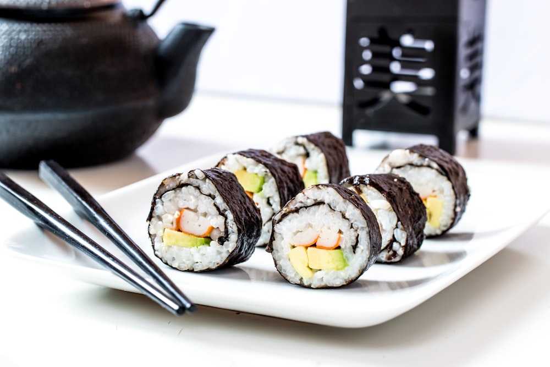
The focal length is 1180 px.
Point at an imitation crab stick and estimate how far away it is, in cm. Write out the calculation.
Pixel: (317, 238)
Endpoints: (291, 238), (339, 239)
Size in the image = √((339 − 291)² + (239 − 238)²) = 48 px
True size ≈ 2.0 cm
Distance = focal length × true size / size in the image = 1180 × 2.0 / 48 = 49.2 cm
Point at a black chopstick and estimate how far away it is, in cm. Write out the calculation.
Pixel: (106, 225)
Endpoints: (40, 162), (193, 311)
Size in the image = √((193 − 40)² + (311 − 162)²) = 214 px
True size ≈ 9.7 cm
Distance = focal length × true size / size in the image = 1180 × 9.7 / 214 = 53.5 cm
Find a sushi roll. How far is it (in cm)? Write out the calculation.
Pixel: (203, 221)
Endpoints: (147, 217), (260, 225)
Size in the image = √((260 − 147)² + (225 − 217)²) = 113 px
True size ≈ 4.9 cm
Distance = focal length × true size / size in the image = 1180 × 4.9 / 113 = 51.2 cm
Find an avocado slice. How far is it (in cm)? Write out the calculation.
Pixel: (183, 239)
Endpoints: (162, 236), (209, 242)
Size in the image = √((209 − 162)² + (242 − 236)²) = 47 px
True size ≈ 2.0 cm
Distance = focal length × true size / size in the image = 1180 × 2.0 / 47 = 50.2 cm
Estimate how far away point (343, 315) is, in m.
0.445
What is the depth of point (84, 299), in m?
0.498
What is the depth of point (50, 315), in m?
0.487
